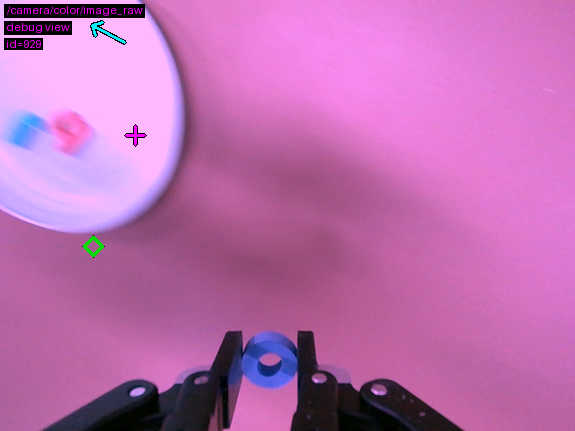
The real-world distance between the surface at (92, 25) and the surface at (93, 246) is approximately 177 millimetres.
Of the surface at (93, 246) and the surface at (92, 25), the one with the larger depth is the surface at (93, 246).
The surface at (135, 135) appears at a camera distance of 264 millimetres.
